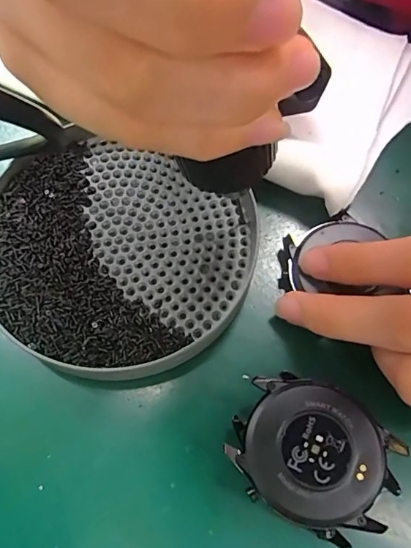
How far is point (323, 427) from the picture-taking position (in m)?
0.145

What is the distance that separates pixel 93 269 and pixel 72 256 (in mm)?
10

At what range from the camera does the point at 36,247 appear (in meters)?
0.179

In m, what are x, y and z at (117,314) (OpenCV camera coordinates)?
(-0.034, 0.016, 0.169)

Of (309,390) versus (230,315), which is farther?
(230,315)

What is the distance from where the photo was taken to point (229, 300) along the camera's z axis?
0.178m

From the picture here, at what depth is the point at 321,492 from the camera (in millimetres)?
137

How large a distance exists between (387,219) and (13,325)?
0.162 meters

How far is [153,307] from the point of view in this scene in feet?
0.577

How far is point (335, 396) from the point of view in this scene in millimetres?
149

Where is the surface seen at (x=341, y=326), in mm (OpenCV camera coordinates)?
(46, 18, 153)

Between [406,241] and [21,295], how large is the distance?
0.140 metres

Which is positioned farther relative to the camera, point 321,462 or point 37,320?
point 37,320

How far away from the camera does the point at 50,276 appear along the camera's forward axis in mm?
173

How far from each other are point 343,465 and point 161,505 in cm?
10.1

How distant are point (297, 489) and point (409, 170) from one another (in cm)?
15.1

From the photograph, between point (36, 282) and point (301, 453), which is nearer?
point (301, 453)

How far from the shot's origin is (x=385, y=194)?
205 mm

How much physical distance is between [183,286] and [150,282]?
0.014 meters

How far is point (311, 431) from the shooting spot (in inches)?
5.71

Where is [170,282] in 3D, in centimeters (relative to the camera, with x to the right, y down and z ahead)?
(-1.5, 0.4, 18.1)
